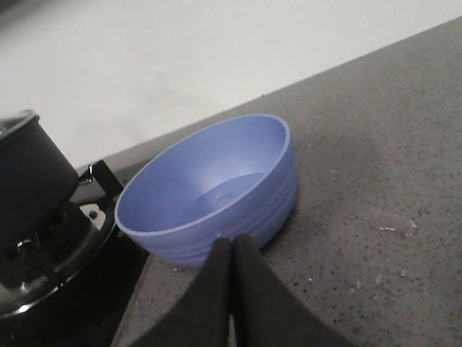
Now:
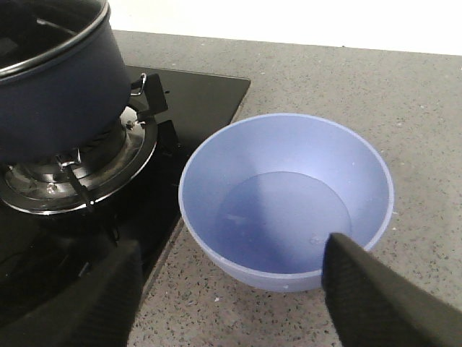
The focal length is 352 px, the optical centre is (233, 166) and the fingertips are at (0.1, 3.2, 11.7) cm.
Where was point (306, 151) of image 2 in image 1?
[233, 154]
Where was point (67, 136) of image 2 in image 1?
[20, 223]
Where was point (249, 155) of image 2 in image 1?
[188, 179]
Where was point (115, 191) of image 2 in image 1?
[82, 267]
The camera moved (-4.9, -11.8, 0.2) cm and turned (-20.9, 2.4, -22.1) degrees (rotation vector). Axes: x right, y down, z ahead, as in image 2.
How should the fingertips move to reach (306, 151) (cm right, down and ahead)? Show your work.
In image 1: (233, 154)
Lens distortion: small
Corrected for the turn = (233, 154) rotated by (20.9, -2.4, 22.1) degrees = (249, 19)
Shift in y = 19 − 151 = -132 px
Pixels from centre = 19 − 166 = -147 px
Depth = (focal length × move down − pixels from centre × move ahead) / shift = (352 × (-11.8) − (-147) × 0.2) / (-132) = (-4153.6 − (-29.4)) / (-132) = -4124.2 / (-132) = 31.2 cm
Right of the camera = (x − centre x) × depth / focal length = (306 − 233) × 31.2 / 352 = 6.5 cm
Down from the camera = (y − centre y) × depth / focal length = (151 − 166) × 31.2 / 352 = -1.3 cm
Offset = (right, down, depth) − fingertips = (6.5, -1.3, 31.2) − (0.1, 3.2, 11.7) = (6.4, -4.5, 19.5) cm
Would closing now pinch that exact spot? no
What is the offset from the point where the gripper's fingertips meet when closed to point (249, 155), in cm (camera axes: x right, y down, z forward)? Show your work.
In image 1: (188, 179)
Lens distortion: small
Corrected for the turn = (188, 179) rotated by (20.9, -2.4, 22.1) degrees = (194, 26)
Shift in y = 26 − 155 = -129 px
Pixels from centre = 26 − 166 = -140 px
Depth = (focal length × move down − pixels from centre × move ahead) / shift = (352 × (-11.8) − (-140) × 0.2) / (-129) = (-4153.6 − (-28)) / (-129) = -4125.6 / (-129) = 32.0 cm
Right of the camera = (x − centre x) × depth / focal length = (249 − 233) × 32.0 / 352 = 1.5 cm
Down from the camera = (y − centre y) × depth / focal length = (155 − 166) × 32.0 / 352 = -1.0 cm
Offset = (right, down, depth) − fingertips = (1.5, -1.0, 32.0) − (0.1, 3.2, 11.7) = (1.4, -4.2, 20.3) cm
Would closing now pinch that exact spot? no
